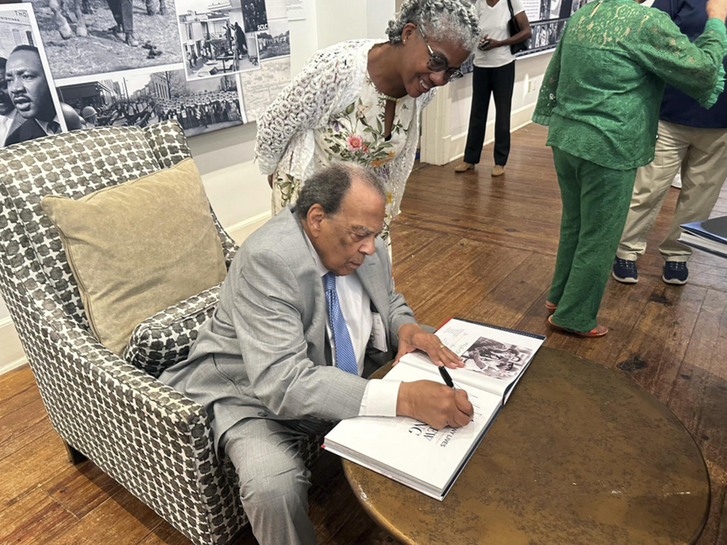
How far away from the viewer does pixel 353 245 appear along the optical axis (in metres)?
1.33

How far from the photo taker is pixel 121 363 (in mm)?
1393

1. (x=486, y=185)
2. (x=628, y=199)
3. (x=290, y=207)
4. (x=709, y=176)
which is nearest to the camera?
(x=290, y=207)

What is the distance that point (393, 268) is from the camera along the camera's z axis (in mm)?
3169

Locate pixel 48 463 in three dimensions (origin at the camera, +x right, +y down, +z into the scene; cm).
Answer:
(-104, 63, 188)

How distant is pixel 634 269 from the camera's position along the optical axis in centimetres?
294

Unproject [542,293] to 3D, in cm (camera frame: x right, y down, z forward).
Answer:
(92, 11, 288)

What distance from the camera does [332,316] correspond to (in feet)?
4.70

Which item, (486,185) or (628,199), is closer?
(628,199)

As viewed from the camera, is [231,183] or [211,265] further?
[231,183]

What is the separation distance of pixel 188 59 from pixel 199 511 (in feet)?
6.86

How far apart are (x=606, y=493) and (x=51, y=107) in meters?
2.30

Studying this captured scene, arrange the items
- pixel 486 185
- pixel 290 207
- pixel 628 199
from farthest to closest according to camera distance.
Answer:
pixel 486 185 → pixel 628 199 → pixel 290 207

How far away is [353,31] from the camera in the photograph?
3.18 meters

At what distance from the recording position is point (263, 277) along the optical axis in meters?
1.29

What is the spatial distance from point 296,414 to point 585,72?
5.02ft

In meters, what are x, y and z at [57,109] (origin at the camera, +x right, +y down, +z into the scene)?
(-1.21, -0.64, 2.24)

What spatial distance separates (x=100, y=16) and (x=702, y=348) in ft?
9.37

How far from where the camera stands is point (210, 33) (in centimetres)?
271

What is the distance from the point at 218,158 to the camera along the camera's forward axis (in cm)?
297

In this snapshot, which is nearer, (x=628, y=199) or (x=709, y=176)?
(x=628, y=199)

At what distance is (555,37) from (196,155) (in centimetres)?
508

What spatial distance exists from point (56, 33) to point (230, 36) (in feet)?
2.80
